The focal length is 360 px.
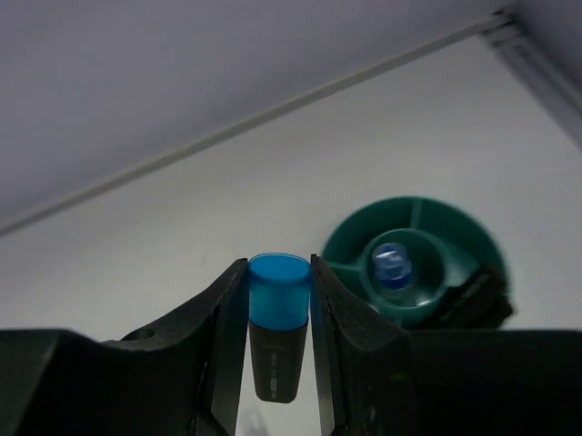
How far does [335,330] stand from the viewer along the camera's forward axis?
78 millimetres

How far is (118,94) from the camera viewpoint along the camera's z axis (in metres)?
0.488

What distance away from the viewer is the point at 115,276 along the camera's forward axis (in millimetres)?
496

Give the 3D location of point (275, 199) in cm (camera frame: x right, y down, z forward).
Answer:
(-2.3, -2.8, 47.4)

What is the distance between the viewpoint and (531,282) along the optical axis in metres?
0.337

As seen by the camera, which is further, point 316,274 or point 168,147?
point 168,147

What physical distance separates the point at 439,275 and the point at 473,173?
20.1 cm

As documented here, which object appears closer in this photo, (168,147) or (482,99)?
(482,99)

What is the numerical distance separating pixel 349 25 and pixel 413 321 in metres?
0.415

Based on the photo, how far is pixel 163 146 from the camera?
583mm

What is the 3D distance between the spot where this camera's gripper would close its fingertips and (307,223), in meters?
0.293

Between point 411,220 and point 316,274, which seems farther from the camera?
point 411,220

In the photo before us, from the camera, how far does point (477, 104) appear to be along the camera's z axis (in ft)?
1.468

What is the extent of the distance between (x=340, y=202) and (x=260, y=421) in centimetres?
25.5

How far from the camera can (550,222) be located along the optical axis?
35.6 cm

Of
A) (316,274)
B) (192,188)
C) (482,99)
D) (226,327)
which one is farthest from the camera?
(192,188)

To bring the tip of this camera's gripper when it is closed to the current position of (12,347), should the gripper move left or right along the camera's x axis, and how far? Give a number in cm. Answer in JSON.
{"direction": "left", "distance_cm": 2.1}

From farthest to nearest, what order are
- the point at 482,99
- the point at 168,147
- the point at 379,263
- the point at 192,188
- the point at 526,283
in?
the point at 168,147
the point at 192,188
the point at 482,99
the point at 526,283
the point at 379,263

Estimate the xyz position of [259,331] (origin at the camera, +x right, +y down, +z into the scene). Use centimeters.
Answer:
(-1.4, 4.8, 15.7)

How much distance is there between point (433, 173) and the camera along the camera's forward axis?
0.421 m

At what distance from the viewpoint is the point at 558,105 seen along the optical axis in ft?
1.389

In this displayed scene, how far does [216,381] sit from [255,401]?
322 millimetres

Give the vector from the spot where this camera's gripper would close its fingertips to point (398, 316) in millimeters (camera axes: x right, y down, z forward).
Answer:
(79, 47, 100)

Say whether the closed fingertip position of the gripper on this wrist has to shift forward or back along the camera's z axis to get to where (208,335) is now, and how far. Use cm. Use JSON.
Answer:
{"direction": "back", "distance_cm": 7.2}

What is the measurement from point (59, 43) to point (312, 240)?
376mm

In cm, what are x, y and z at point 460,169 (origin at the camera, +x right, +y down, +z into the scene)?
(19.4, -5.9, 41.3)

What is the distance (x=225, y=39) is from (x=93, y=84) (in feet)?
0.603
